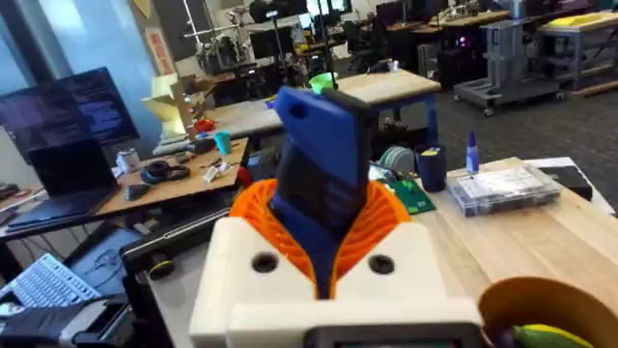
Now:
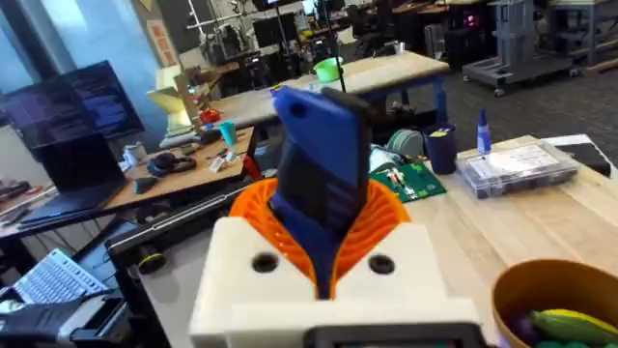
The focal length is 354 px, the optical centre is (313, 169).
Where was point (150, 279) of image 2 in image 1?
[158, 285]
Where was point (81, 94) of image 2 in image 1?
[77, 99]
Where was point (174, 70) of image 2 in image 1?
[170, 78]
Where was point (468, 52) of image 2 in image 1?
[459, 72]
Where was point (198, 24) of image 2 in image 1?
[195, 33]
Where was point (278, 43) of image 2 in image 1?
[274, 56]
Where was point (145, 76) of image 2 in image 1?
[141, 84]
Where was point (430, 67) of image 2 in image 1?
[422, 85]
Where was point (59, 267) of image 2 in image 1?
[50, 272]
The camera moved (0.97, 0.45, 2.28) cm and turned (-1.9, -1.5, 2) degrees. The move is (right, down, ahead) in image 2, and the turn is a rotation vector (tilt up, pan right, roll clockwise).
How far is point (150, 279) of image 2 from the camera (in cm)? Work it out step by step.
In image 1: (158, 285)
Lens distortion: small
Without the rotation = (158, 285) rotated by (1.9, 1.5, -2) degrees = (174, 276)
Shift in x = 174 - 150 = 24 px
Pixels from centre = 174 - 313 = -139 px
Depth = (focal length * move right - pixels from centre * move ahead) / shift = (354 * 0.97 - (-139) * 2.28) / 24 = (343.38 - (-316.92)) / 24 = 660.3 / 24 = 27.5 cm
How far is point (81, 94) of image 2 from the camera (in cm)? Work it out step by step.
In image 1: (77, 99)
Lens distortion: small
Without the rotation = (77, 99) rotated by (1.9, 1.5, -2) degrees = (86, 96)
Shift in x = 86 - 81 = 5 px, too small to triangulate
Estimated depth ~ 165.8 cm
